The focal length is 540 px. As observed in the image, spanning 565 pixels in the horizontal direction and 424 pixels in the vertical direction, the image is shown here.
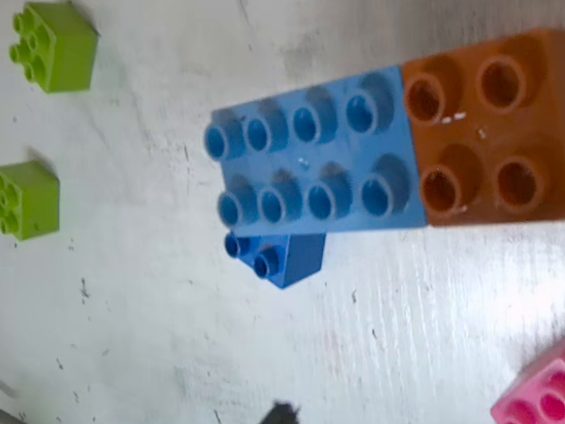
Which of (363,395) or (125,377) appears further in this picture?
(125,377)

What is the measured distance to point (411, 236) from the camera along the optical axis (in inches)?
7.25

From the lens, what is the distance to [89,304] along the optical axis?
367 mm

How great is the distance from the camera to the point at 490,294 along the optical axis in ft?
0.54

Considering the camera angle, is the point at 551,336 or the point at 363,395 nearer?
the point at 551,336

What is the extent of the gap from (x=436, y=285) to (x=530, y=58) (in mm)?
110

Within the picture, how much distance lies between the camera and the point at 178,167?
0.28m

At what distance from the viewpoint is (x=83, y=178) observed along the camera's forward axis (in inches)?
13.49

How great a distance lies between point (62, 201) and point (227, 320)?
14.5 cm

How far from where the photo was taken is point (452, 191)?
10.1 centimetres

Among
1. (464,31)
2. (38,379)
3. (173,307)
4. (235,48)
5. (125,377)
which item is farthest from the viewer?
(38,379)

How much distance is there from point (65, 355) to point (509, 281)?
0.31 metres

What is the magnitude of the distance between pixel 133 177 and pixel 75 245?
0.08m

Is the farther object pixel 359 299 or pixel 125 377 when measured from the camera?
pixel 125 377

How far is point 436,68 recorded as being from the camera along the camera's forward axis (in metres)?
0.09

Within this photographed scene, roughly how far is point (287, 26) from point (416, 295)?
0.10m

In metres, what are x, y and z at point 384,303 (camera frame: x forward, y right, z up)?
(0.200, 0.038, -0.031)

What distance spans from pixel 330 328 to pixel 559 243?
0.10 metres

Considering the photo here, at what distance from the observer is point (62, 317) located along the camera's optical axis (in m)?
0.40

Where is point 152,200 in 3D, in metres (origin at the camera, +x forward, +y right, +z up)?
(0.298, -0.057, 0.007)

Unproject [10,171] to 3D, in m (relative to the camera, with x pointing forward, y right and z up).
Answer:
(0.372, -0.143, 0.025)

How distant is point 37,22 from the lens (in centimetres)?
30.4

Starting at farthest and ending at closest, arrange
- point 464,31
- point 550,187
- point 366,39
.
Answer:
point 366,39
point 464,31
point 550,187
